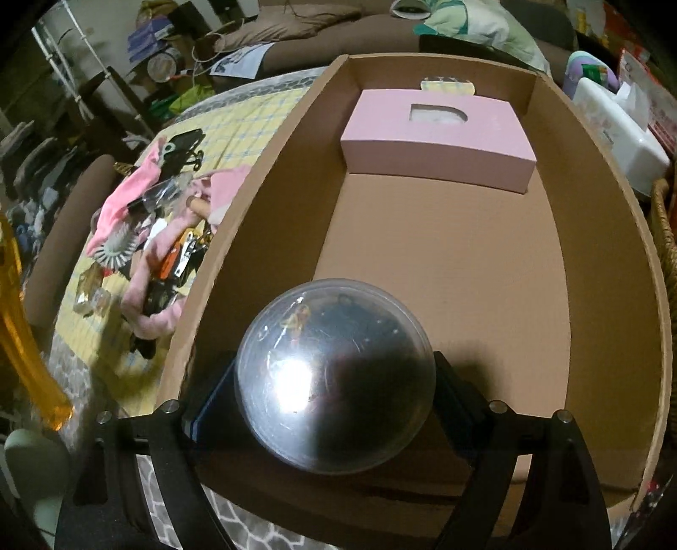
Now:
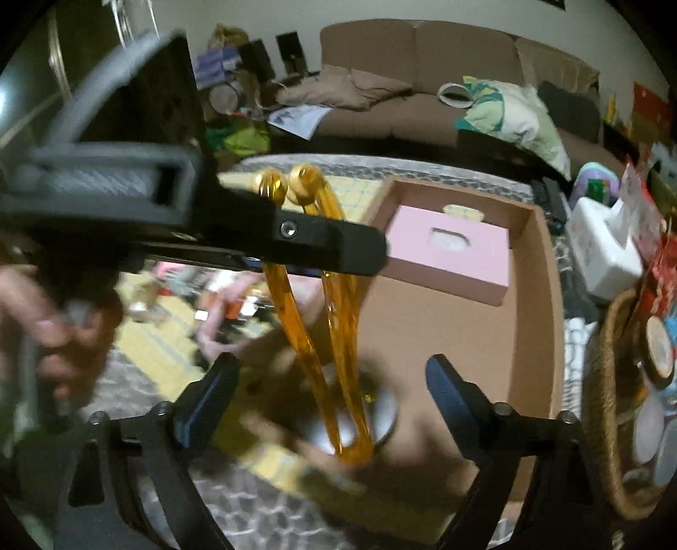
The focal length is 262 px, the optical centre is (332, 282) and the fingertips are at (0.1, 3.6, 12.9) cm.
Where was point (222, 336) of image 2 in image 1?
[153, 304]
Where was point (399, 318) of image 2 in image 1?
[391, 223]
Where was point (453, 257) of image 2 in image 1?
[451, 130]
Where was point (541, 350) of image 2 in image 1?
[610, 240]
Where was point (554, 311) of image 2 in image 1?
[619, 181]
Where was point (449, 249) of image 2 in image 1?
[442, 124]
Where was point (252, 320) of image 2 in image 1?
[188, 274]
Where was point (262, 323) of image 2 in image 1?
[196, 272]
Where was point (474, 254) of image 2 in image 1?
[478, 127]
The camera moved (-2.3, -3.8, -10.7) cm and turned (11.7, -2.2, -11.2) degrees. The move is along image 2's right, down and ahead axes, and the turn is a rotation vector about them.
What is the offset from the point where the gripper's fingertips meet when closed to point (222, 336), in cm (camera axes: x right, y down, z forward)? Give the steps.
Same point in image 1: (153, 304)
Lens distortion: too large to triangulate
Depth ≈ 30.4 cm
Right of the camera ≈ -13.7 cm
Down from the camera ≈ 6.8 cm
From the fingertips = (right, down, depth) − fingertips = (-13.7, 6.8, 30.4) − (0.1, 3.6, 12.9) = (-13.8, 3.2, 17.5) cm
Is that point where the fingertips would close? no
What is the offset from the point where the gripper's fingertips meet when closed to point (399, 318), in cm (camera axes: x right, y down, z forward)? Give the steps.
Same point in image 1: (391, 223)
Lens distortion: small
Corrected for the turn = (391, 223) rotated by (-11.7, 2.2, 11.2) degrees = (405, 290)
Parallax in y = 290 − 318 = -28 px
Pixels from centre = 290 − 282 = 8 px
Depth = (focal length × move down − pixels from centre × move ahead) ÷ parallax = (262 × (-3.8) − 8 × (-10.7)) ÷ (-28) = (-995.6 − (-85.6)) ÷ (-28) = -910 ÷ (-28) = 32.5 cm
Right of the camera ≈ 8.6 cm
Down from the camera ≈ 4.5 cm
From the fingertips = (right, down, depth) − fingertips = (8.6, 4.5, 32.5) − (0.1, 3.6, 12.9) = (8.5, 0.9, 19.6) cm
Is that point where the fingertips would close? no
